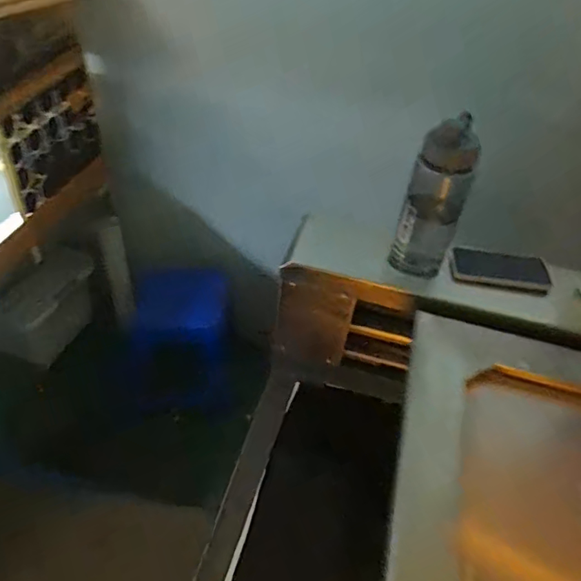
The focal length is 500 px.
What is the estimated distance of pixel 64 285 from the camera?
159.9 centimetres

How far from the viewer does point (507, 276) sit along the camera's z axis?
0.86 metres

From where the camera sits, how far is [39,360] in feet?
6.09

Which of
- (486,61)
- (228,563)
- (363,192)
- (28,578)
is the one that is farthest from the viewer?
(363,192)

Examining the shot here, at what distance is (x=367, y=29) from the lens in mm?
1430

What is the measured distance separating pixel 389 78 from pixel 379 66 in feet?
0.18

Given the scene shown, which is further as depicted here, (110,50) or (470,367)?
(110,50)

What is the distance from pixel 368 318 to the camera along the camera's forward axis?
0.89 metres

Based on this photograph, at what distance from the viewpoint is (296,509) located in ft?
3.03

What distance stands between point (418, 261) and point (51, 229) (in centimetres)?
109.4

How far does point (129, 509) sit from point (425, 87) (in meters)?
1.53

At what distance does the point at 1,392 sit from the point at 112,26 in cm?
123.8

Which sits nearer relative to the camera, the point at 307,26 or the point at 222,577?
the point at 222,577

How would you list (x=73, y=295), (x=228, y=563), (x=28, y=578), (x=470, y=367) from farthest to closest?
(x=73, y=295), (x=28, y=578), (x=228, y=563), (x=470, y=367)

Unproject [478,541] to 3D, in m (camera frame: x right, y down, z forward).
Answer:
(0.238, 0.318, 0.639)

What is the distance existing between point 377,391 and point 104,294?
1.11 metres

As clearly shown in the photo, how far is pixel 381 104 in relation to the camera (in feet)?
5.31

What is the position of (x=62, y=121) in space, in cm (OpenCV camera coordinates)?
(-63.9, -47.6, 141.4)

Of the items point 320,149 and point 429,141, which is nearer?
point 429,141

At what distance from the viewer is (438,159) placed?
721 mm

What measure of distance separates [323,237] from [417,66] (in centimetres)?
82.2

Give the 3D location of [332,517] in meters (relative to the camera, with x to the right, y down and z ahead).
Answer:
(0.075, 0.402, 0.892)

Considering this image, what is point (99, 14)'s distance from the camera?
4.149 feet
